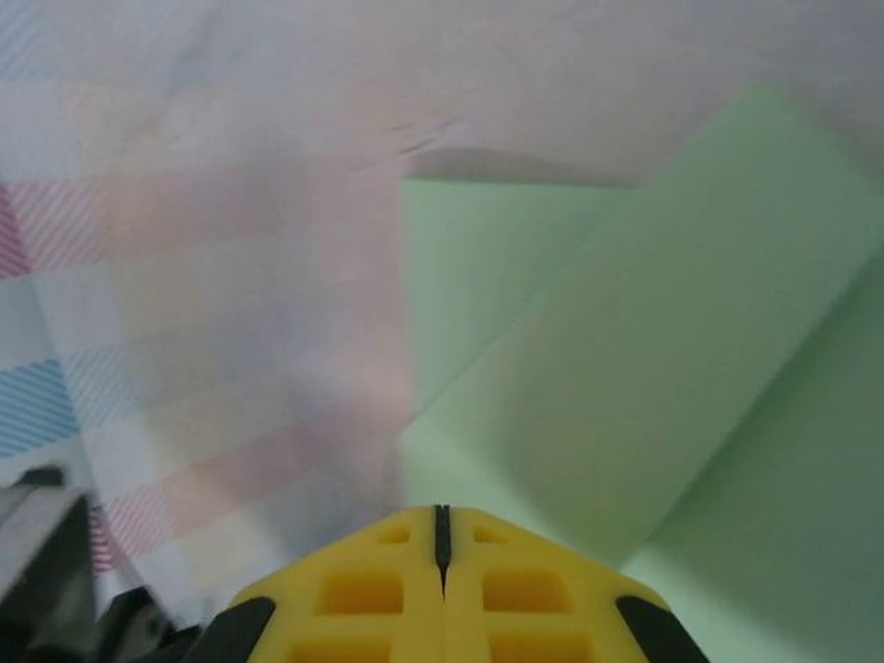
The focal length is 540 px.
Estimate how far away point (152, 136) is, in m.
0.198
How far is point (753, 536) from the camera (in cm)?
7.8
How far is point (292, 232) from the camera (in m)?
0.146
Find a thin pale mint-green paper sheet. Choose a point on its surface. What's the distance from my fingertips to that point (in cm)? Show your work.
Where the fingertips would meet: pixel (444, 538), depth ≈ 9.3 cm
Thin pale mint-green paper sheet: pixel (600, 404), depth ≈ 9.0 cm
Forward = object depth − fingertip depth = 9.0 − 9.3 = -0.3 cm
Right of the fingertips ≈ 2.6 cm
Down from the fingertips ≈ -2.3 cm
Distance = √(forward² + right² + down²) = √((-0.3)² + 2.6² + (-2.3)²) = 3.5 cm
